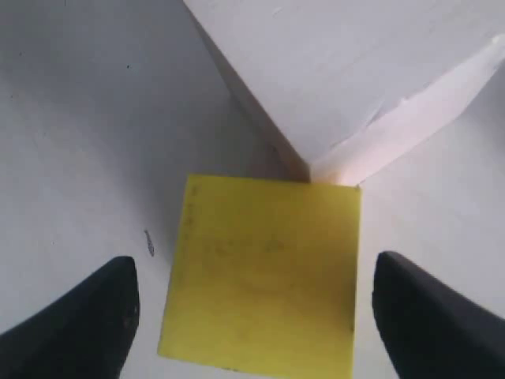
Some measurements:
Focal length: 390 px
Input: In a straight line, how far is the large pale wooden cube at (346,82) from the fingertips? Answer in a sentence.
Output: The distance separating the large pale wooden cube at (346,82) from the fingertips is 66 millimeters.
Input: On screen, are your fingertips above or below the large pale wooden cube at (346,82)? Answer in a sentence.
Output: The fingertips appear below the large pale wooden cube at (346,82) in the 2D image.
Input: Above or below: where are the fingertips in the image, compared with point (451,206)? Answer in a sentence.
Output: In the image, the fingertips are below point (451,206).
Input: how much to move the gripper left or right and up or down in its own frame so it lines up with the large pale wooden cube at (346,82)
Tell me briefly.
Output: Go 26 millimeters right and 59 millimeters up.
